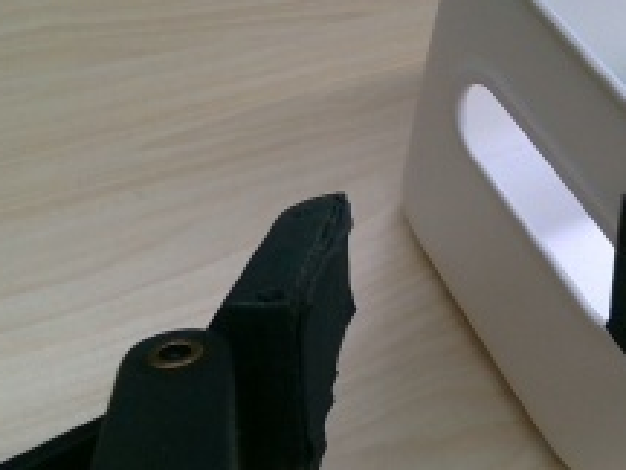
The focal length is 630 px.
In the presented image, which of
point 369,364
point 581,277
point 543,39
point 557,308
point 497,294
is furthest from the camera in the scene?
point 581,277

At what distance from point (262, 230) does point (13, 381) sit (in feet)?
0.34

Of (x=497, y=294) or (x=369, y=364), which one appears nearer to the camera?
(x=497, y=294)

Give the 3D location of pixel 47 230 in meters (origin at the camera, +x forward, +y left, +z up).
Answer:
(0.277, 0.105, 0.002)

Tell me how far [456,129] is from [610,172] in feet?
0.23

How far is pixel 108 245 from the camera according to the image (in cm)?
27.5

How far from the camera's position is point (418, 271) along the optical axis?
27.2 centimetres

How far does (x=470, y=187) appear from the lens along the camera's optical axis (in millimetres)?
205

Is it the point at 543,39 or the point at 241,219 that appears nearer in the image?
the point at 543,39

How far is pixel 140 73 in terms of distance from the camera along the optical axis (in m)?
0.33

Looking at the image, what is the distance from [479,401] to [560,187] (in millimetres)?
120

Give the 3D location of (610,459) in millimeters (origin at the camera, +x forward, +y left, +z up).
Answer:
(191, -95, -73)

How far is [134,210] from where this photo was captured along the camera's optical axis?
0.935ft

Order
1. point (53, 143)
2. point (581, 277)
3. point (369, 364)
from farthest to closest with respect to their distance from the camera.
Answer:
point (53, 143), point (581, 277), point (369, 364)

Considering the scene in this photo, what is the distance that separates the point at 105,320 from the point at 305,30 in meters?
0.19

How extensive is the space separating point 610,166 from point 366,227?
0.505ft

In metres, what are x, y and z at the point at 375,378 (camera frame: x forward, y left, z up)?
(0.245, -0.025, -0.055)

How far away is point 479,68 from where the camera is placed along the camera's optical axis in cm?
17.7

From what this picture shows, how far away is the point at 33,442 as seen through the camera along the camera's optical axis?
0.23m

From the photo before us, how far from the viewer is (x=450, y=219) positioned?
227mm

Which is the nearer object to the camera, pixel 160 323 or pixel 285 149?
pixel 160 323

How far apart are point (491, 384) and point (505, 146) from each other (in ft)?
0.39

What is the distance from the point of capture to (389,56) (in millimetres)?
349
